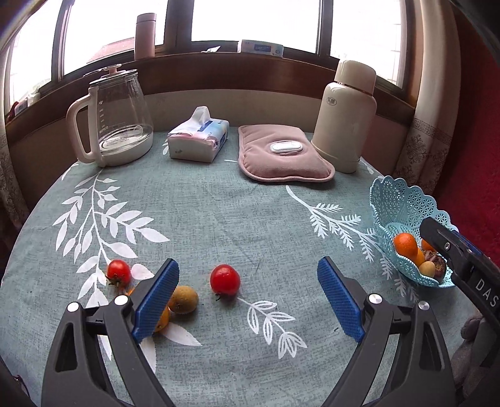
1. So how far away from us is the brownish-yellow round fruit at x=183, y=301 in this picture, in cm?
13.6 centimeters
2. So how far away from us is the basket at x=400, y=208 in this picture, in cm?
26.4 centimeters
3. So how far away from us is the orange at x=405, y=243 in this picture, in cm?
15.6 centimeters
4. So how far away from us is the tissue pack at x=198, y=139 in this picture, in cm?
31.7 centimeters
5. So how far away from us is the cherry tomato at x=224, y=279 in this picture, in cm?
15.4 centimeters
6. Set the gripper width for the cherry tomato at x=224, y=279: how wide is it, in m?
0.026 meters
